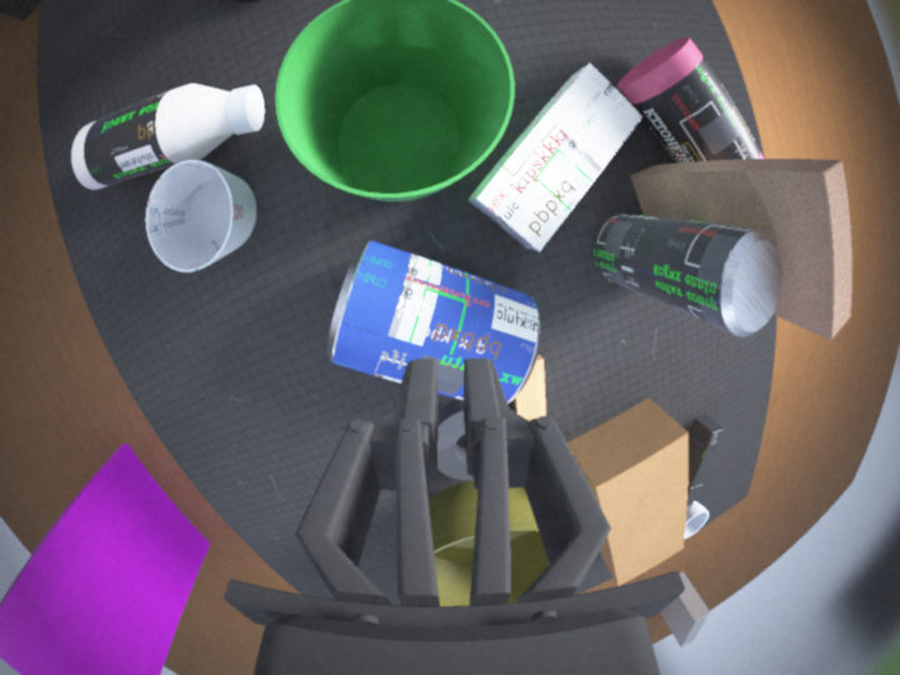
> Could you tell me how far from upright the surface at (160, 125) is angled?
80 deg
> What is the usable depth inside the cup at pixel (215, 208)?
0.044 m
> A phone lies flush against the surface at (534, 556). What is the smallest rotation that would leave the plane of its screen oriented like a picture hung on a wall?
13 deg
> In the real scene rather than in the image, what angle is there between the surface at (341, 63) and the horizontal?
89 deg
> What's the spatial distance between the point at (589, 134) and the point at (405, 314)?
0.162 m
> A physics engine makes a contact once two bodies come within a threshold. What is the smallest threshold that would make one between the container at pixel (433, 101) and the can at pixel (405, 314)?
0.024 m
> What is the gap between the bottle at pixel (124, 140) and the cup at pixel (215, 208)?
0.006 m
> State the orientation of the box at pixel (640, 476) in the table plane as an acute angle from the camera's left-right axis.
66 deg
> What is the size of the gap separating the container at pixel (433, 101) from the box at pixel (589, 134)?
0.019 m
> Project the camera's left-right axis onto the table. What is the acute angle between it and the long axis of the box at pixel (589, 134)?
53 deg
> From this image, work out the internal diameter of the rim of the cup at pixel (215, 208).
0.064 m
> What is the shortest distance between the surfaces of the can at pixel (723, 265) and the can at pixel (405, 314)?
0.063 m
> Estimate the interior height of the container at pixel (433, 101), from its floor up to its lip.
0.107 m
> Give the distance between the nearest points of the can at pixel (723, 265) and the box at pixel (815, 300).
0.005 m
